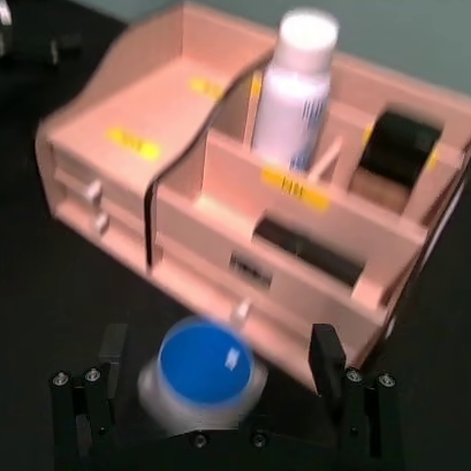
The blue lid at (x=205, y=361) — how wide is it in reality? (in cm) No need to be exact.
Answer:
Best guess: 5 centimeters.
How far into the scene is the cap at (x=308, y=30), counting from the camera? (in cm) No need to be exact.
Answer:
Approximately 27 centimeters.
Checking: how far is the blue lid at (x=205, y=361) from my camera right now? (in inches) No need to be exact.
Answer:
Looks like 10 inches.
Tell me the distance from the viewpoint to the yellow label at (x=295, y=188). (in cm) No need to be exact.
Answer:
Depth: 30 centimeters.
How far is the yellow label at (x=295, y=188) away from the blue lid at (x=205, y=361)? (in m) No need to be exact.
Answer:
My estimate is 0.12 meters.
